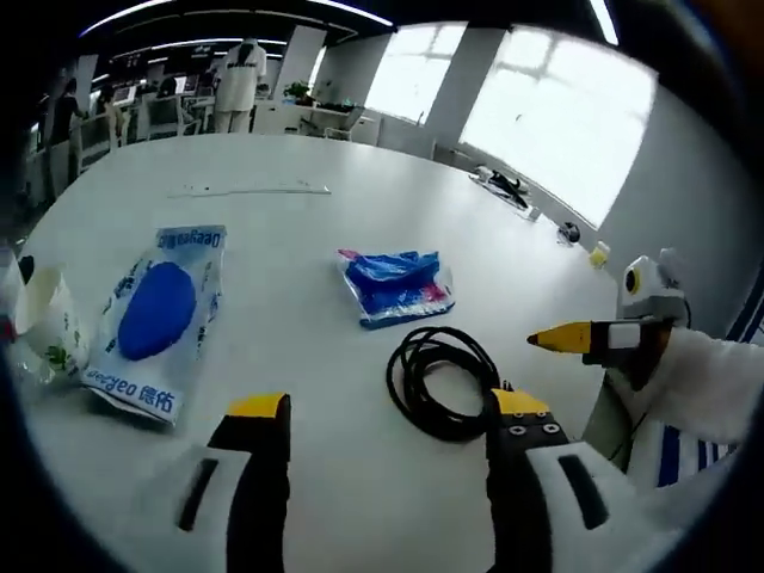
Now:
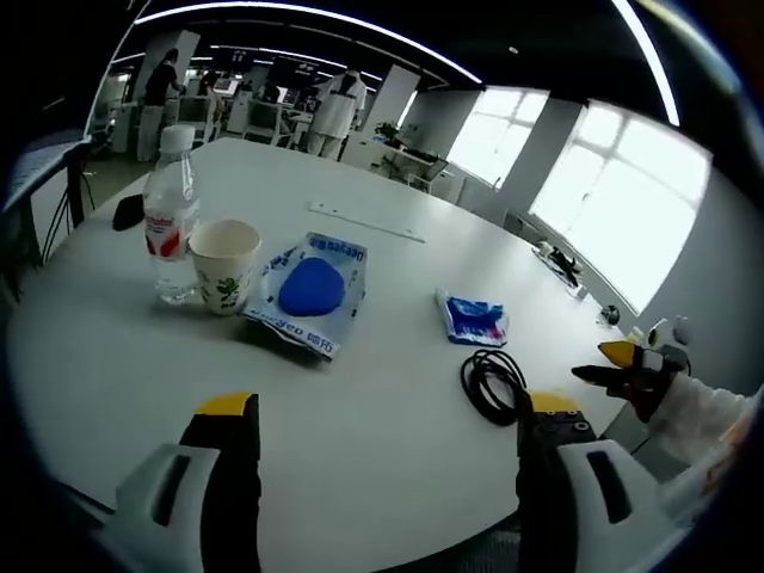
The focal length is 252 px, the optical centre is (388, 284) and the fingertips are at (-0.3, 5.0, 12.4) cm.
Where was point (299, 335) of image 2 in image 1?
[130, 396]
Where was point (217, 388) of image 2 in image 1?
out of view
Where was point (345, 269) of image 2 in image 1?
[197, 266]
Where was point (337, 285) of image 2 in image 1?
[186, 295]
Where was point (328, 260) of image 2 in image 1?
[177, 261]
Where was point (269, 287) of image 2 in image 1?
[111, 327]
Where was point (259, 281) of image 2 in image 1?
[99, 323]
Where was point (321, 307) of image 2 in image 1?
[163, 336]
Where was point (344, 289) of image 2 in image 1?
[195, 297]
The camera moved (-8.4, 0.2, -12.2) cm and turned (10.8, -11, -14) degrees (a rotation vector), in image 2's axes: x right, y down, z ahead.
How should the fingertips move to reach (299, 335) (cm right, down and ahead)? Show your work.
In image 1: (130, 396)
Lens distortion: too large to triangulate
Depth ≈ 22.6 cm
Right of the camera ≈ -8.6 cm
Down from the camera ≈ 4.8 cm
From the fingertips = (right, down, depth) - fingertips = (-8.6, 4.8, 22.6) - (-0.3, 5.0, 12.4) = (-8.3, -0.2, 10.2) cm
Is that point where the fingertips would close? no
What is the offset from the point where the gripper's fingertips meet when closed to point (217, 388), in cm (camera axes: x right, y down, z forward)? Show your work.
In image 1: out of view, so can't triangulate
Depth ≈ 16.5 cm
Right of the camera ≈ -14.6 cm
Down from the camera ≈ 8.9 cm
From the fingertips = (right, down, depth) - fingertips = (-14.6, 8.9, 16.5) - (-0.3, 5.0, 12.4) = (-14.3, 3.9, 4.1) cm
Is that point where the fingertips would close? no
